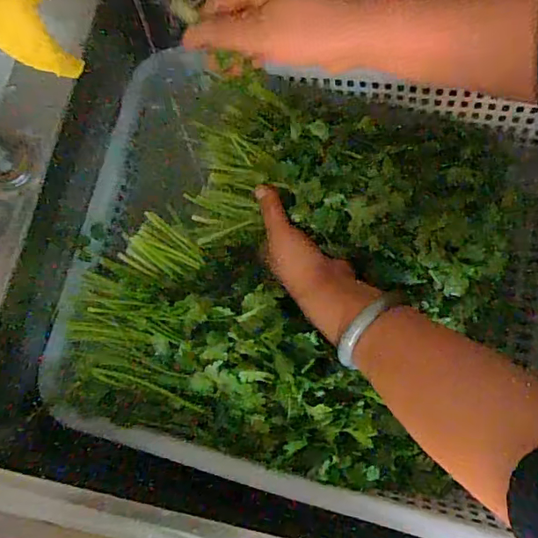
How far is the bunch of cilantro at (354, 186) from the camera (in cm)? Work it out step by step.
Edge pixels: (199, 134), (510, 237)
Real size ≈ 29.7 cm
Apparent size = √((510 - 199)² + (237 - 134)²) = 328 px
Focal length ≈ 500 px
Distance from the camera = focal length · real size / apparent size = 500 · 29.7 / 328 = 45.3 cm
